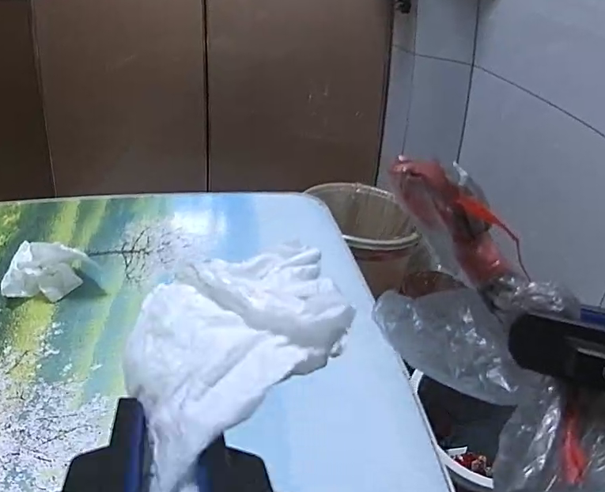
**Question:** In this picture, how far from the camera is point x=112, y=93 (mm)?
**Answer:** From where the picture was taken, point x=112, y=93 is about 1137mm away.

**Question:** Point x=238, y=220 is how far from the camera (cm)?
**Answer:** From the viewpoint of this photo, point x=238, y=220 is 52.0cm away.

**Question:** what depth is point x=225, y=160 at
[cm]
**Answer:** From the lens, point x=225, y=160 is about 125.9cm away.

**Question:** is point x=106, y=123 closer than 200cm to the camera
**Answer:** yes

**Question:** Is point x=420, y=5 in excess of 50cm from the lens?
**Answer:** yes

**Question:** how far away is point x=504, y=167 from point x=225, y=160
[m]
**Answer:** In the real scene, point x=225, y=160 and point x=504, y=167 are separated by 0.709m, point to point.

